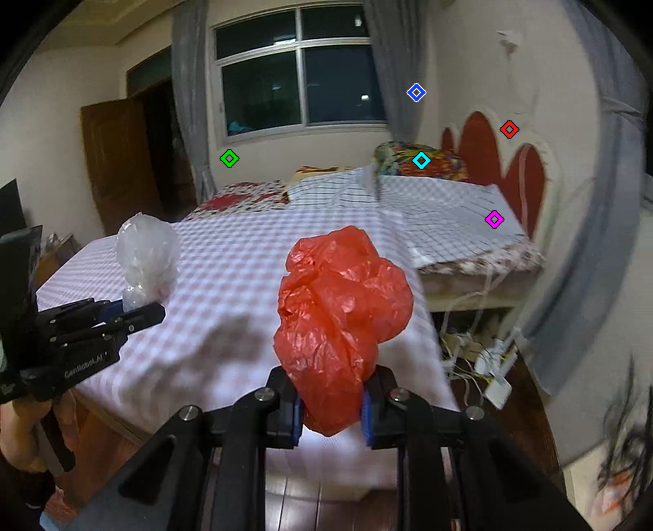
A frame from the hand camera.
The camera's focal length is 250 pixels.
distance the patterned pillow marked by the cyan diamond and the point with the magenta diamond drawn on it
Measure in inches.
26.2 in
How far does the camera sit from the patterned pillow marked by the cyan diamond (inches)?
54.6 in
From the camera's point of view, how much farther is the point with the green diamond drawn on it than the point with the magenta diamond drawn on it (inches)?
44.1 in
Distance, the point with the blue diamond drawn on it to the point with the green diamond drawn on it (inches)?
72.5 in
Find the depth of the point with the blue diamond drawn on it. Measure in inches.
63.2 in
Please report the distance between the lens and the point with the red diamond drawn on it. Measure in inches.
32.2 in
